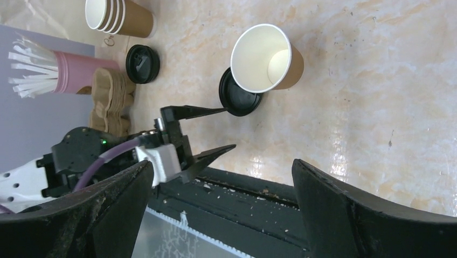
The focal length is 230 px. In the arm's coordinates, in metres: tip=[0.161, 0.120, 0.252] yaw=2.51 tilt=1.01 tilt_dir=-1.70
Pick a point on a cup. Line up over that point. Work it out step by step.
Cup: pixel (267, 64)
Going straight down, the gripper lands at: (324, 140)
Error right in the picture ≈ -0.090 m
Error up in the picture ≈ 0.123 m
Picture right, in the arm's axes = (cos(yaw), sin(yaw)) = (cos(2.51), sin(2.51)) = (-0.807, 0.590)
Picture up, in the arm's axes = (-sin(yaw), cos(yaw)) = (-0.590, -0.807)
Move = error right * picture right + error up * picture up = -0.090 * (-0.807, 0.590) + 0.123 * (-0.590, -0.807) = (0.000, -0.152) m
Goal = tip + move = (0.161, 0.120) + (0.000, -0.152) = (0.161, -0.032) m
Distance to move = sqrt(0.000^2 + (-0.152)^2) = 0.152 m
Lined up already (within 0.02 m)? 0.152 >= 0.02, so no
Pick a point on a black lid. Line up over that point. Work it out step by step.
Black lid: pixel (240, 100)
Going straight down, the gripper lands at: (324, 140)
Error right in the picture ≈ -0.146 m
Error up in the picture ≈ 0.066 m
Picture right, in the arm's axes = (cos(yaw), sin(yaw)) = (cos(2.51), sin(2.51)) = (-0.807, 0.590)
Picture up, in the arm's axes = (-sin(yaw), cos(yaw)) = (-0.590, -0.807)
Move = error right * picture right + error up * picture up = -0.146 * (-0.807, 0.590) + 0.066 * (-0.590, -0.807) = (0.079, -0.139) m
Goal = tip + move = (0.161, 0.120) + (0.079, -0.139) = (0.240, -0.019) m
Distance to move = sqrt(0.079^2 + (-0.139)^2) = 0.160 m
Lined up already (within 0.02 m)? 0.160 >= 0.02, so no
